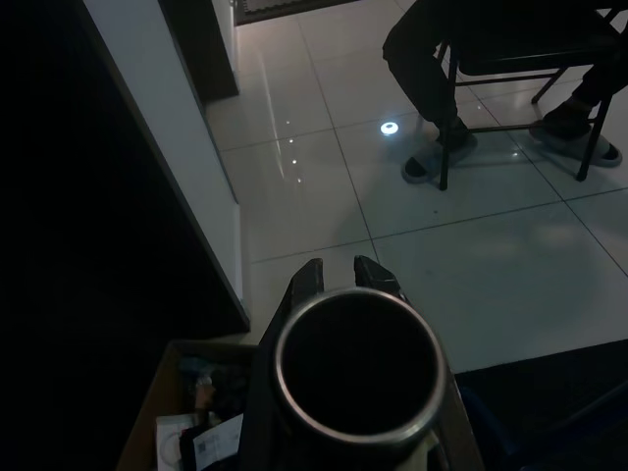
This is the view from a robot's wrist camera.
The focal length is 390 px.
Input: Please report the distance between the lens and the surface at (494, 236). [inches] Digits only.
Output: 34.8
Input: If I'm looking through this camera, how far away is the surface at (556, 148) in inches? Digits only.
Output: 39.1
Input: Can you tell how far the surface at (115, 51) is from the camera in inches? Digits only.
Output: 14.3
Input: Which object, the surface at (106, 75) or the surface at (414, 447), has more distance to the camera?
Output: surface at (106, 75)
Input: Ranking the surface at (539, 148) and the surface at (425, 330) by distance from the camera, which comes out farther?
Output: surface at (539, 148)
